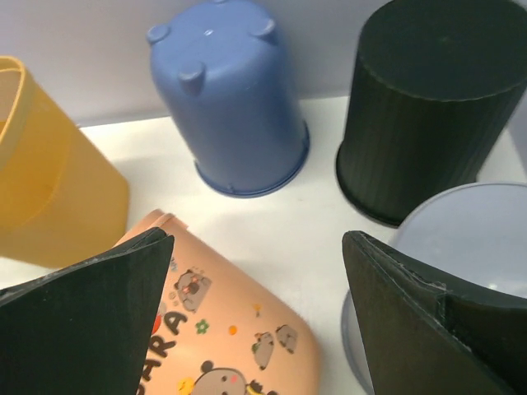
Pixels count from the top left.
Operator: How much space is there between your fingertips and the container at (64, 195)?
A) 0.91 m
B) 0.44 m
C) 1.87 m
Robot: B
